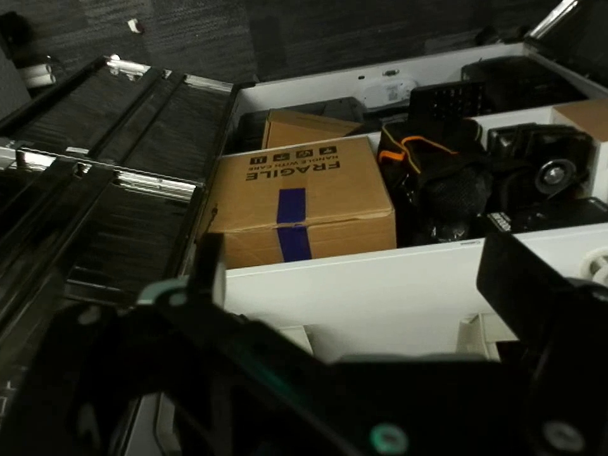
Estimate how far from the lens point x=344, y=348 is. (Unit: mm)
Estimated at 779 millimeters.
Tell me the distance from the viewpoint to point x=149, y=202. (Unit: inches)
Roughly 31.1 inches from the viewpoint.
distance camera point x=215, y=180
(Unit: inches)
Depth: 36.4 inches.
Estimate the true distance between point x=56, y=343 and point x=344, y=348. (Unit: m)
They're about 0.718 meters apart.
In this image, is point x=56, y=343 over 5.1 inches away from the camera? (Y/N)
N
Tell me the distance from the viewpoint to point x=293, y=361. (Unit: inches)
It's about 3.4 inches away.
